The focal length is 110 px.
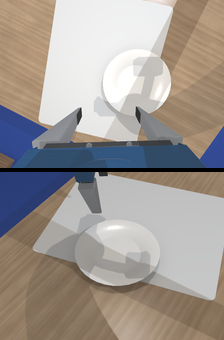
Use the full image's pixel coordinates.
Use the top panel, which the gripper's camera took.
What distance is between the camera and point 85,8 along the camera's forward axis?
9.49 inches

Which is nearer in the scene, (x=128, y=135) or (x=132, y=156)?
(x=132, y=156)

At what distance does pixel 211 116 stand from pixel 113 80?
254 millimetres

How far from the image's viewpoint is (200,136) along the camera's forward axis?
0.265 metres

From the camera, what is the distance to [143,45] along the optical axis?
24.5 cm

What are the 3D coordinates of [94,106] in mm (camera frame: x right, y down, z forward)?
(-45, 57, 268)

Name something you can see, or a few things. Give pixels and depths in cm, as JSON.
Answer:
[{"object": "plate", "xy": [136, 81], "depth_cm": 25.2}]

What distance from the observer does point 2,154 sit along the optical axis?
1087mm

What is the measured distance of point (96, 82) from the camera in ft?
0.853

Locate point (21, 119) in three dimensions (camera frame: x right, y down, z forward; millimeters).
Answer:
(-887, 344, 1042)

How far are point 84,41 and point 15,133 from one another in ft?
4.432

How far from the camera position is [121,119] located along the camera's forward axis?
0.268 m

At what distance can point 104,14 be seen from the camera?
0.241 metres

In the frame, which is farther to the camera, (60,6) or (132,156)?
(60,6)

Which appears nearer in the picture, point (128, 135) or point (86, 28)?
point (86, 28)

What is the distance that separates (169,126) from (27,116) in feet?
1.200

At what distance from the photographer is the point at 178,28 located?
238 mm
